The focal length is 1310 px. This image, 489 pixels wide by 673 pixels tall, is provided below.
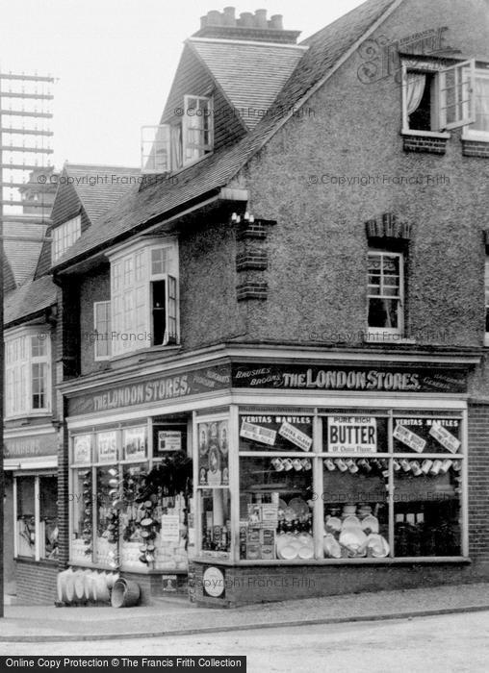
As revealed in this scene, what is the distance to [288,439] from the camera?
20.6 metres

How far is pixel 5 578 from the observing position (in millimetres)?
34125

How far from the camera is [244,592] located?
65.9ft

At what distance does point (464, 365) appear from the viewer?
858 inches

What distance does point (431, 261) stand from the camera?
2194 cm

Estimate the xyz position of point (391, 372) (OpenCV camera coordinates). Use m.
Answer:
(2.39, 0.59, 21.31)

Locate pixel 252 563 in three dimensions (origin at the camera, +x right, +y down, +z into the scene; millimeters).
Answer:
(126, 3518, 20219)

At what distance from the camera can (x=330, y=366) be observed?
20.8 m

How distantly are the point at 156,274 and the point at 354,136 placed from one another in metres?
4.47

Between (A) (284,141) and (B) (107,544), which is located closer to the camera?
(A) (284,141)

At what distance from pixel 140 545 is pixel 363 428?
17.9 ft

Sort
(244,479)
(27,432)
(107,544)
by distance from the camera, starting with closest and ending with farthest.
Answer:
1. (244,479)
2. (107,544)
3. (27,432)

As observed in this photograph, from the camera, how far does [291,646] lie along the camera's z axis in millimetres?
15211

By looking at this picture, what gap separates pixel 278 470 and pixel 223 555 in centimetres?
161

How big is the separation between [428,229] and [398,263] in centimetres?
78

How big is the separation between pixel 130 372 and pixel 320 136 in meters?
5.90

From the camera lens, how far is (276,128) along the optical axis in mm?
20969

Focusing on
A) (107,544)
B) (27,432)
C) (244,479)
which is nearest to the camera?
(244,479)

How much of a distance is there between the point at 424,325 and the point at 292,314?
2.46 m

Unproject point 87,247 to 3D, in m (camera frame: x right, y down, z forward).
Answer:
(-3.25, -1.84, 27.05)

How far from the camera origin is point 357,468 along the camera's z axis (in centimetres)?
2106

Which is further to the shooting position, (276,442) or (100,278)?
(100,278)

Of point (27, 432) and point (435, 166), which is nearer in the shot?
point (435, 166)
